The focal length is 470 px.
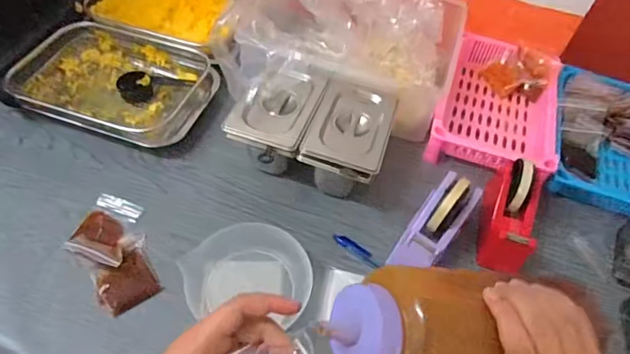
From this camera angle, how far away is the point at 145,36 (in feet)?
2.79

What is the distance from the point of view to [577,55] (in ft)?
4.75

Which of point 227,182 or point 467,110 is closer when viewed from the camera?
point 227,182

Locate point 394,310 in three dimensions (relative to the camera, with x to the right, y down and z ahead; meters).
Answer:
(0.049, 0.082, 0.289)

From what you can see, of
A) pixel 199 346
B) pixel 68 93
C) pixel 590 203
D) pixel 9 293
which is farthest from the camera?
pixel 68 93

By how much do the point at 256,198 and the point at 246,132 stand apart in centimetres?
11.9

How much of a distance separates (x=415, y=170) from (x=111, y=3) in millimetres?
676

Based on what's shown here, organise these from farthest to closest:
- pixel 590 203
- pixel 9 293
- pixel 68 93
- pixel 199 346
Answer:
1. pixel 68 93
2. pixel 590 203
3. pixel 9 293
4. pixel 199 346

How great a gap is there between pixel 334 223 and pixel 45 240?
0.41m

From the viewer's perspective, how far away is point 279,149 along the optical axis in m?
0.66

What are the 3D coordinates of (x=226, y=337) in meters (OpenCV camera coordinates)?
(-0.060, 0.108, 0.320)

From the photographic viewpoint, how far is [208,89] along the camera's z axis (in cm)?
82.5

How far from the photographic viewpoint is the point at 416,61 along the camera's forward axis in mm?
798

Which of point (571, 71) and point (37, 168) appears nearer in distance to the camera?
point (37, 168)

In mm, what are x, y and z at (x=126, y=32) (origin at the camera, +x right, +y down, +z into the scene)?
(-347, -265, 871)

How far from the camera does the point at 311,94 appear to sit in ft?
2.39

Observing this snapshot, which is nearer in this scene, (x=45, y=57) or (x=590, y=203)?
(x=590, y=203)

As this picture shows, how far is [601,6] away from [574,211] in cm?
90.0

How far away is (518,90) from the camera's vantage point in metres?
0.89

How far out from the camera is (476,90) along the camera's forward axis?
89.8 centimetres

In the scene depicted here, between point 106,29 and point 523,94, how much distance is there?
2.572 feet

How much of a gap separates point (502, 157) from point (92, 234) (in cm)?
64.3

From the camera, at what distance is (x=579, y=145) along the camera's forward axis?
0.80 metres
